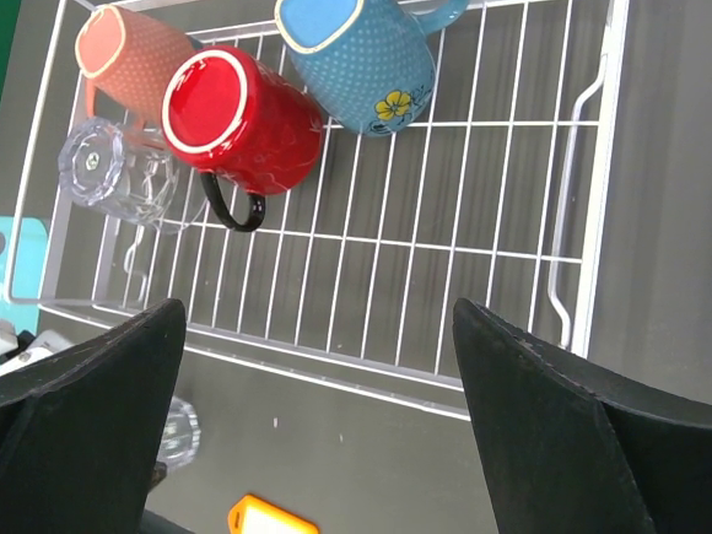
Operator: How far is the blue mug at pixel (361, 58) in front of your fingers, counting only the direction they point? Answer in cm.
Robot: 16.9
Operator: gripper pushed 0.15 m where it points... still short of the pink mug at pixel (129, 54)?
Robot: Yes
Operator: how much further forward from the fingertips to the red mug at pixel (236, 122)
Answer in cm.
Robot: 16.9
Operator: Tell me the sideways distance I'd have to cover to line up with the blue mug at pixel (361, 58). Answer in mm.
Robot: right 22
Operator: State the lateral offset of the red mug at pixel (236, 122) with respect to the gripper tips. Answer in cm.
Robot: left 5.4
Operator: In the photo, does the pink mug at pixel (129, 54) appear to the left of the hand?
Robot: Yes
